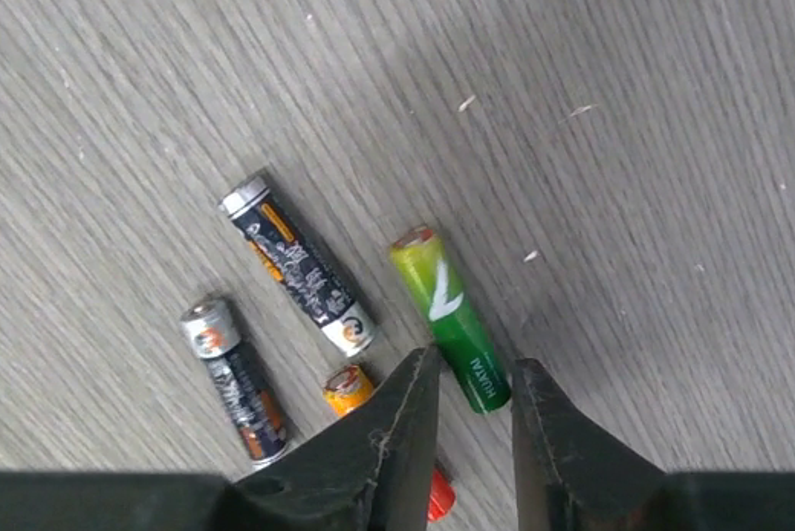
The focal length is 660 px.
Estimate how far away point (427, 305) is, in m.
0.140
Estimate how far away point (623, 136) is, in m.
0.132
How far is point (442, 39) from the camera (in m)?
0.124
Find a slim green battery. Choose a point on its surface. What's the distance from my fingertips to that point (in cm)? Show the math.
Where the fingertips would meet: at (471, 367), depth ≈ 14.9 cm
Slim green battery: at (434, 283), depth ≈ 13.8 cm
Ahead = object depth − fingertip depth = 13.8 − 14.9 = -1.1 cm
Right of the fingertips ≈ -0.7 cm
Down from the fingertips ≈ -1.9 cm
Straight-line distance = √(ahead² + right² + down²) = √((-1.1)² + (-0.7)² + (-1.9)²) = 2.3 cm
